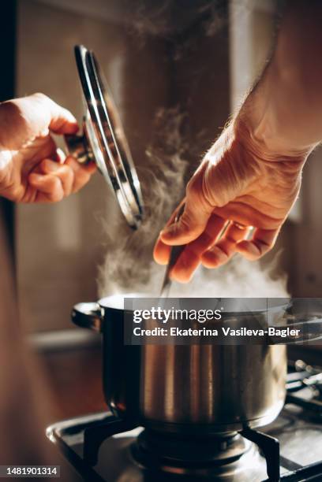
### Find which of the surface at x=313, y=87 and the stove burner at x=194, y=454 lies farther from the camera.
(1) the surface at x=313, y=87
(2) the stove burner at x=194, y=454
2

### Looking at this photo, what's the depth of the pot lid?
(1) 104 millimeters
(2) 191 millimeters
(3) 351 millimeters
(4) 644 millimeters
4

### Check whether the distance from the camera to the surface at x=187, y=393 exceeds 1000 millimeters.
(1) Yes
(2) No
2

### Checking: how far is the surface at x=290, y=325 from my camera right now?
(1) 580 millimeters
(2) 1021 millimeters
1

